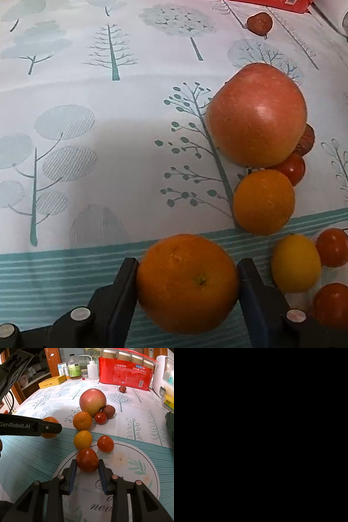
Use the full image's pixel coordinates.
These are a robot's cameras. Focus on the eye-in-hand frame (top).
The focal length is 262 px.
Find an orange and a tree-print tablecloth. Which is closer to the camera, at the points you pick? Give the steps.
Orange: at (188, 283), depth ≈ 9.7 cm
Tree-print tablecloth: at (67, 90), depth ≈ 18.0 cm
Depths: 9.7 < 18.0
Closer: orange
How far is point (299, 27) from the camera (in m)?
0.32
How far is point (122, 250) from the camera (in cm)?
14.6
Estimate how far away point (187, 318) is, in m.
0.10
